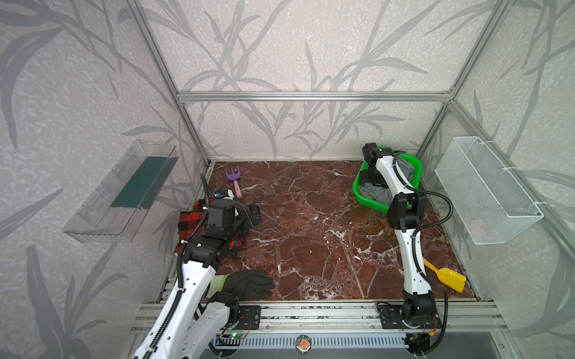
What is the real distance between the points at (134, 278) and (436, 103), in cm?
140.9
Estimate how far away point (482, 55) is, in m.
0.825
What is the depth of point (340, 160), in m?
1.262
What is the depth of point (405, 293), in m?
0.700
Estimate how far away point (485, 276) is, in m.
0.829
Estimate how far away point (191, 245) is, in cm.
51.0
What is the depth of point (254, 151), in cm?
124.9
